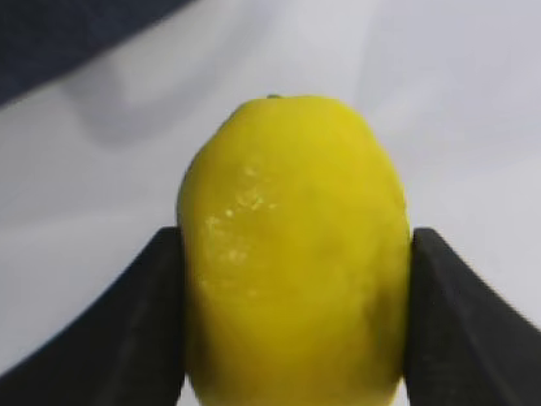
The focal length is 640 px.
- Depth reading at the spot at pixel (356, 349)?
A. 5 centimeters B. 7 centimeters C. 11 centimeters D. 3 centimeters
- C. 11 centimeters
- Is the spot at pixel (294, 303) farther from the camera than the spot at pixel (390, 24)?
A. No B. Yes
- A. No
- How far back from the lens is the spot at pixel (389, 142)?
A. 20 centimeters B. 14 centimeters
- A. 20 centimeters
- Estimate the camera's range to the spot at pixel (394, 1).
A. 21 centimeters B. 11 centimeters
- A. 21 centimeters
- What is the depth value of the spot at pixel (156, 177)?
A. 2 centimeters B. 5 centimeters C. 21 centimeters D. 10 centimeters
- C. 21 centimeters
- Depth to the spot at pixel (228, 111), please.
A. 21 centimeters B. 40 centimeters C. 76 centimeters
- A. 21 centimeters
